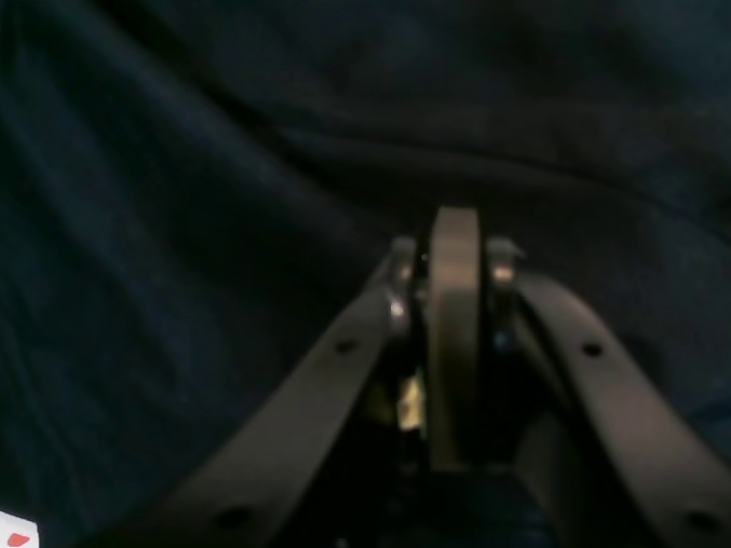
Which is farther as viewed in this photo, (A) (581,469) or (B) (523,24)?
(B) (523,24)

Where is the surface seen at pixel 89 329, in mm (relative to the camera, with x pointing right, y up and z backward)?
(-92, -20, -219)

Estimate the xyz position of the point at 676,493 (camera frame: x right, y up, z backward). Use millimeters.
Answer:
(32, -22, -55)

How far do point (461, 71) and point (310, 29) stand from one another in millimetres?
45

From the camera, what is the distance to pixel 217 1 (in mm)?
186

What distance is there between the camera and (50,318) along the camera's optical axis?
22.4cm

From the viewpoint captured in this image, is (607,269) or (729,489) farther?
(607,269)

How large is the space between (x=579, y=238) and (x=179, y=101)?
125 millimetres

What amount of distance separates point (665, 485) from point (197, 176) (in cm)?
16.8

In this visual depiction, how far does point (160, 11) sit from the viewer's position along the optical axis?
19.5 centimetres

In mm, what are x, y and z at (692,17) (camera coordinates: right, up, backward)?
(80, 63, -137)

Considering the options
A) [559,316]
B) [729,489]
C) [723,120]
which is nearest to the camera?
[729,489]

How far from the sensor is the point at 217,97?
19.0 centimetres

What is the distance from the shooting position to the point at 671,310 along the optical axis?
0.477ft

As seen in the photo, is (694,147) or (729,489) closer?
(729,489)

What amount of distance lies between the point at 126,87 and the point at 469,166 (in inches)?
4.30

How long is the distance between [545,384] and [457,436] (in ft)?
0.079

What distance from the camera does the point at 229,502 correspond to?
61 mm

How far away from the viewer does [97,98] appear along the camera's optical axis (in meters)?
0.204

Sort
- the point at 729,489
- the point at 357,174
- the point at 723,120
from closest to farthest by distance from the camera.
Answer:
the point at 729,489 < the point at 723,120 < the point at 357,174

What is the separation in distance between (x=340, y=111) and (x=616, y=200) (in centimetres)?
8.1

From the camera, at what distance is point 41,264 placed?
0.731 ft

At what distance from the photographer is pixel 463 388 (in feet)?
0.322
